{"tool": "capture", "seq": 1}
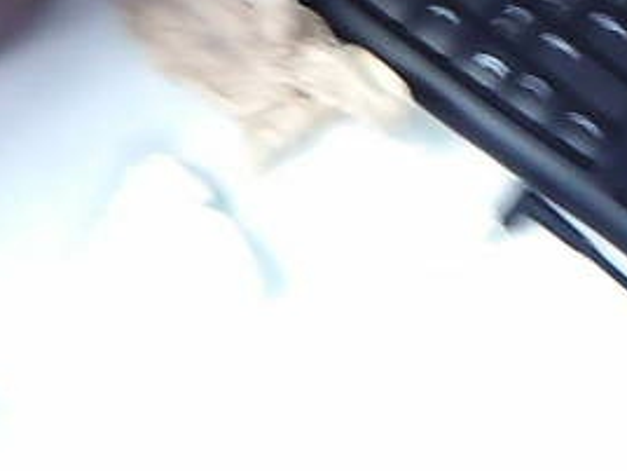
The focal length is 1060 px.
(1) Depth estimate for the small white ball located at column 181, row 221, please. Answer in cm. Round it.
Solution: 43 cm.
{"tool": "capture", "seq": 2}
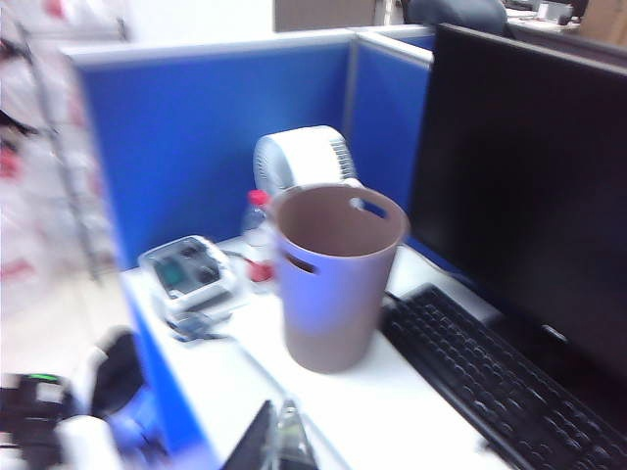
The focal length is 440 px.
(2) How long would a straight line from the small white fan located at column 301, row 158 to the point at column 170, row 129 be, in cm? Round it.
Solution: 26 cm.
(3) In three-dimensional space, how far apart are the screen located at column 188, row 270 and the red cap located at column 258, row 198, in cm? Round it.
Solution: 22 cm.
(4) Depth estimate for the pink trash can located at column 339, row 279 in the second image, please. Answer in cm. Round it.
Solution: 59 cm.
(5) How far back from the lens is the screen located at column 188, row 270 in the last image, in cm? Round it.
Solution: 93 cm.
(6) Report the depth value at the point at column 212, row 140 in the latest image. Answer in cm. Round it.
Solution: 95 cm.
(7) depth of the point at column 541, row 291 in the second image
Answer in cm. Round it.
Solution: 64 cm.
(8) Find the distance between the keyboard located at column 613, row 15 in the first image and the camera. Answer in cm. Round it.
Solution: 41 cm.
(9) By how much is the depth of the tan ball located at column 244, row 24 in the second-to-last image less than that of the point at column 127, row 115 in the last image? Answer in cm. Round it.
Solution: 37 cm.
